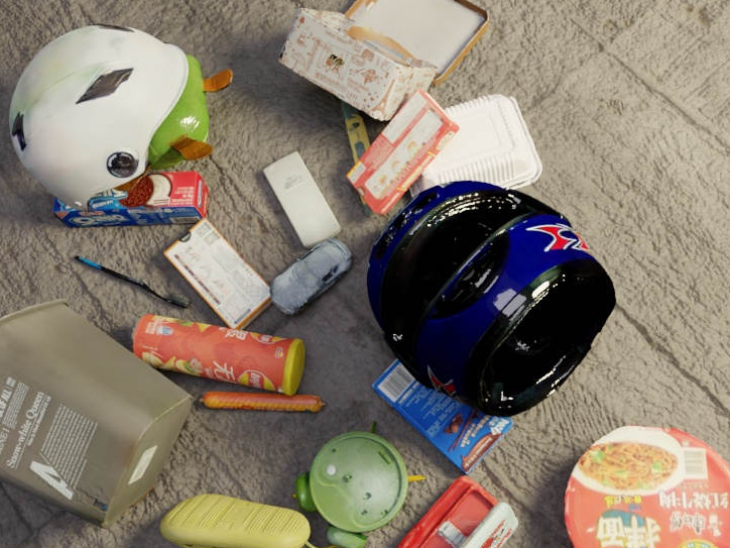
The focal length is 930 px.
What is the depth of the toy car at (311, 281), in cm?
119.9
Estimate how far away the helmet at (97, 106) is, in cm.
119.4
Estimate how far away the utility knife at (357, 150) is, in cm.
126.6
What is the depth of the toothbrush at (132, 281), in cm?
126.6
